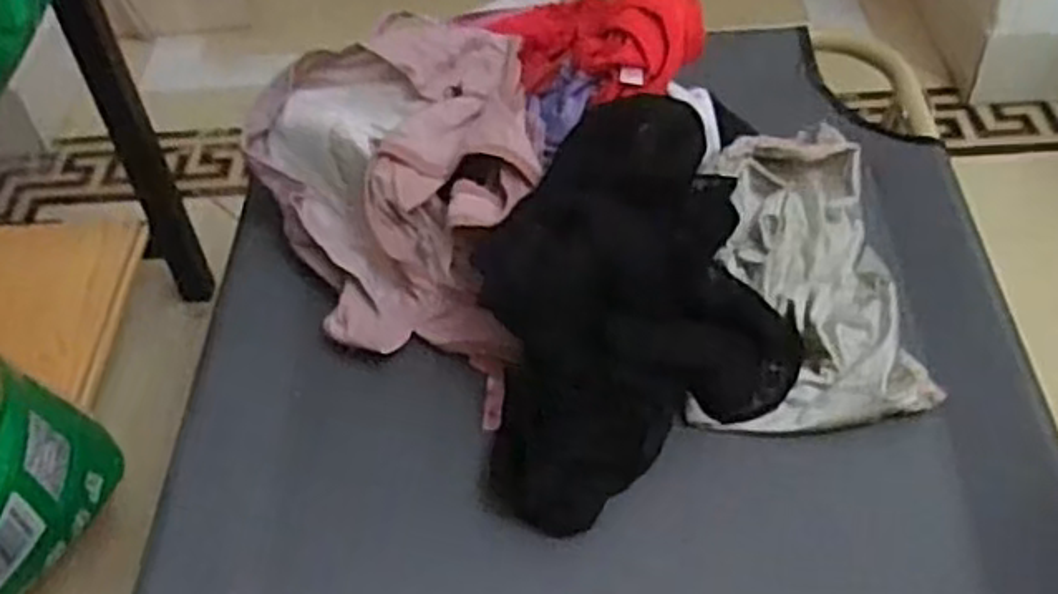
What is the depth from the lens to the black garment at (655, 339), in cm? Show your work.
Edges: (589, 108), (589, 529)
True size across the view ≈ 26.5 cm
Size in pixels = 529 - 108 = 421 px
Focal length ≈ 1020 px
Depth = focal length × true size / size in pixels = 1020 × 26.5 / 421 = 64.2 cm
